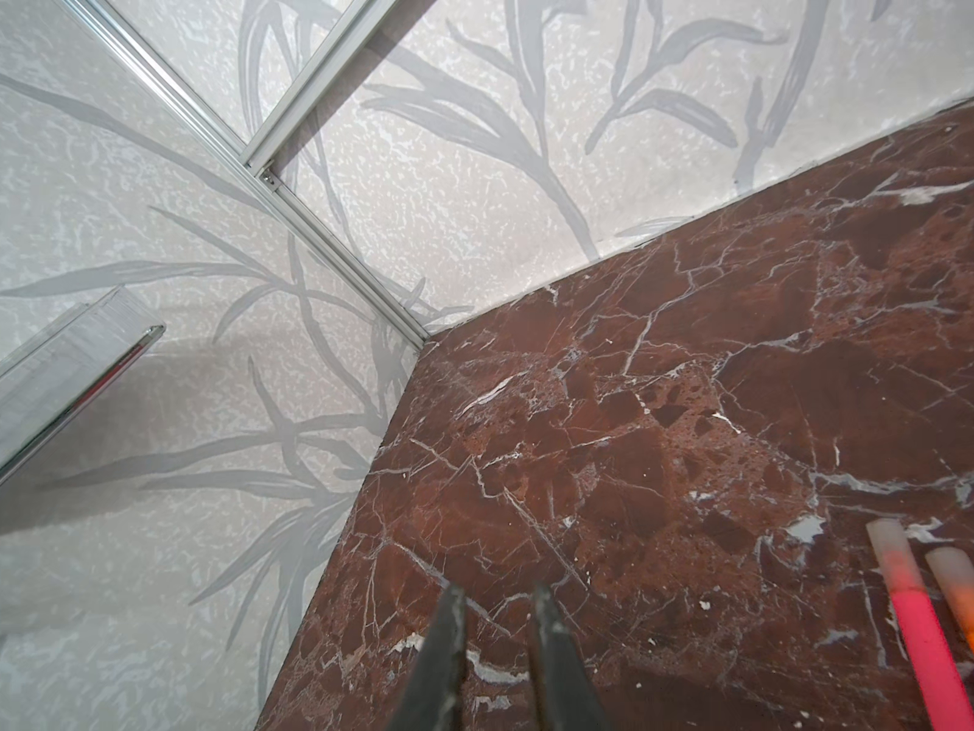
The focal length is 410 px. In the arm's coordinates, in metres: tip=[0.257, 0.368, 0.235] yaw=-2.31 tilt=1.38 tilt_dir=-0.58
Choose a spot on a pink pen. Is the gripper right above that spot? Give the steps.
Pink pen: at (943, 694)
Where the gripper would land: (487, 603)
Error right in the picture ≈ 0.083 m
Error up in the picture ≈ 0.010 m (as if seen from straight overhead; perspective puts the point's pixel below the landing spot)
Picture right, in the arm's axes = (cos(yaw), sin(yaw)) = (cos(-2.31), sin(-2.31)) = (-0.674, -0.739)
Picture up, in the arm's axes = (-sin(yaw), cos(yaw)) = (0.739, -0.674)
Move = error right * picture right + error up * picture up = 0.083 * (-0.674, -0.739) + 0.010 * (0.739, -0.674) = (-0.049, -0.068) m
New position = tip + move = (0.257, 0.368) + (-0.049, -0.068) = (0.208, 0.300) m
Distance to move = sqrt((-0.049)^2 + (-0.068)^2) = 0.084 m
Lined up (within 0.02 m)? 0.084 >= 0.02, so no
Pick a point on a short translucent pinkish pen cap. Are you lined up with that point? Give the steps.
Short translucent pinkish pen cap: at (887, 534)
Where the gripper would land: (487, 603)
Error right in the picture ≈ 0.102 m
Error up in the picture ≈ 0.075 m
Picture right, in the arm's axes = (cos(yaw), sin(yaw)) = (cos(-2.31), sin(-2.31)) = (-0.674, -0.739)
Picture up, in the arm's axes = (-sin(yaw), cos(yaw)) = (0.739, -0.674)
Move = error right * picture right + error up * picture up = 0.102 * (-0.674, -0.739) + 0.075 * (0.739, -0.674) = (-0.013, -0.126) m
New position = tip + move = (0.257, 0.368) + (-0.013, -0.126) = (0.244, 0.242) m
Distance to move = sqrt((-0.013)^2 + (-0.126)^2) = 0.127 m
Lined up (within 0.02 m)? 0.127 >= 0.02, so no
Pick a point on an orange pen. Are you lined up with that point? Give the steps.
Orange pen: at (952, 559)
Where the gripper would land: (487, 603)
Error right in the picture ≈ 0.118 m
Error up in the picture ≈ 0.058 m
Picture right, in the arm's axes = (cos(yaw), sin(yaw)) = (cos(-2.31), sin(-2.31)) = (-0.674, -0.739)
Picture up, in the arm's axes = (-sin(yaw), cos(yaw)) = (0.739, -0.674)
Move = error right * picture right + error up * picture up = 0.118 * (-0.674, -0.739) + 0.058 * (0.739, -0.674) = (-0.037, -0.126) m
New position = tip + move = (0.257, 0.368) + (-0.037, -0.126) = (0.220, 0.242) m
Distance to move = sqrt((-0.037)^2 + (-0.126)^2) = 0.131 m
Lined up (within 0.02 m)? 0.131 >= 0.02, so no
